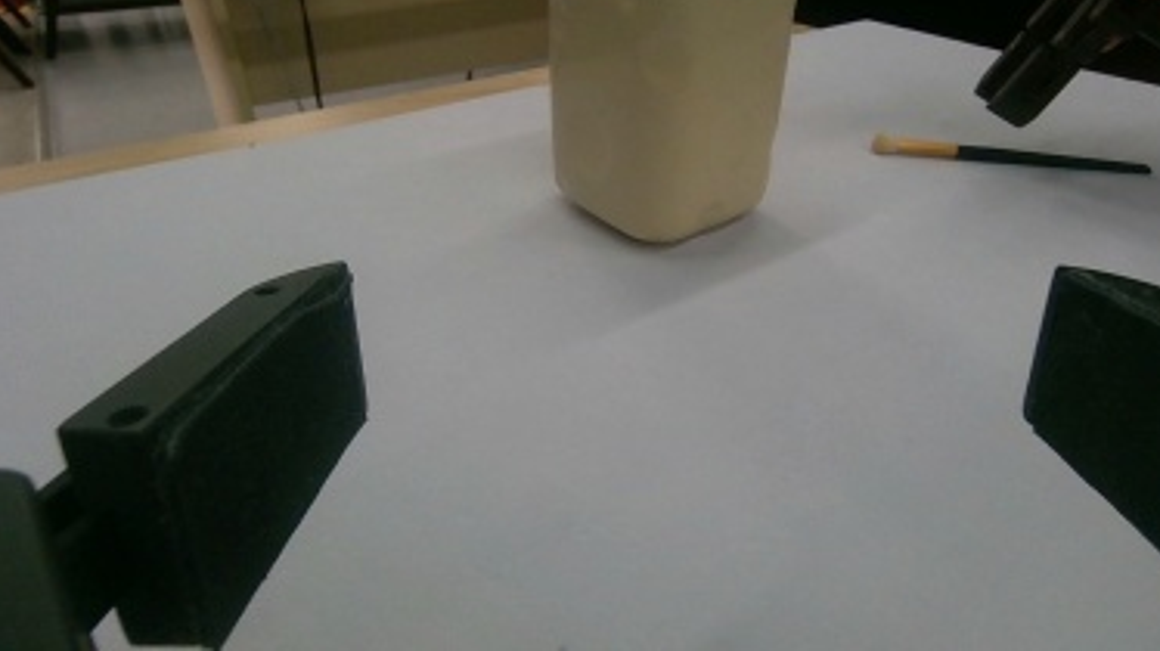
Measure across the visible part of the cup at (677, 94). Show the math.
True size ~ 10.1 cm
Edge pixels: (550, 94), (783, 94)
Size in the image = 783 - 550 = 233 px
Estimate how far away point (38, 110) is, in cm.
239.4
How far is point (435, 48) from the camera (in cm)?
165.9
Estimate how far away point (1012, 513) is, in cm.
18.8
